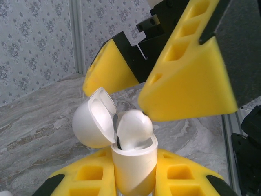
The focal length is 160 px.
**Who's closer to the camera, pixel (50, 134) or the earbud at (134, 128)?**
the earbud at (134, 128)

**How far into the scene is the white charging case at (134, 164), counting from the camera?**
about 6.4cm

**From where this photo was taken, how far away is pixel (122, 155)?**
about 6.4cm

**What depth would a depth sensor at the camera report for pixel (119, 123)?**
about 7.1cm

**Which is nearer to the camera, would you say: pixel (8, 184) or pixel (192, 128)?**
pixel (8, 184)

